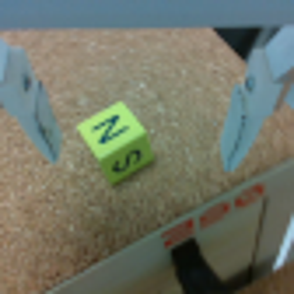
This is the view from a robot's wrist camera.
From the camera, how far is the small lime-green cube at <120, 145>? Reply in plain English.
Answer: Looking through the camera, the small lime-green cube at <120, 145> is about 22.3 cm away.
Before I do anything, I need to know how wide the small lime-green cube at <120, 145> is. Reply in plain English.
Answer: The real-world width of the small lime-green cube at <120, 145> is close to 3.2 cm.
